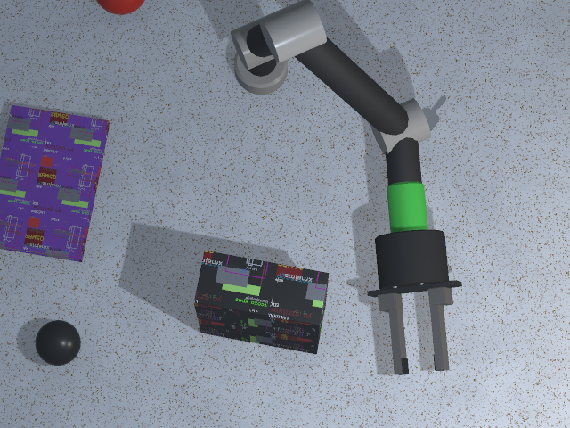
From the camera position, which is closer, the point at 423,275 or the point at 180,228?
the point at 423,275

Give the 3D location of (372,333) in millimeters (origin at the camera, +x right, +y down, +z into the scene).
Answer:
(111, 151, 2388)

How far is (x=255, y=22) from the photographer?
2356 millimetres

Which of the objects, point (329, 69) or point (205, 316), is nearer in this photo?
point (329, 69)

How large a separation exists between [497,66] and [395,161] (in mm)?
284

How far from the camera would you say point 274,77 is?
2.44 meters

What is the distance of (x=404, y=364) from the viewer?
2.26 m

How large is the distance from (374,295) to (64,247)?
411mm

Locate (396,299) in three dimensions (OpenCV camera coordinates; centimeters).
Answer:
(13.4, 10.2, 226.5)

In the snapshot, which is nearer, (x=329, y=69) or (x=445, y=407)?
(x=329, y=69)

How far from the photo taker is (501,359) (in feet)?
7.81

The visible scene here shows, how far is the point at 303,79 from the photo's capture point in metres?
2.47

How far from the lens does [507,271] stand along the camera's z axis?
94.81 inches

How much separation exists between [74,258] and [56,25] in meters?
0.32

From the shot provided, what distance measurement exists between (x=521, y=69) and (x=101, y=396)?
693 millimetres

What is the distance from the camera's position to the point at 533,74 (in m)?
2.48

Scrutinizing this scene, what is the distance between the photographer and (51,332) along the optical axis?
2333mm

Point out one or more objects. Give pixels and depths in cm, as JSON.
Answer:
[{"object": "key", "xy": [432, 112], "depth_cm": 245.8}, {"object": "book", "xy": [49, 181], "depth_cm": 242.1}]
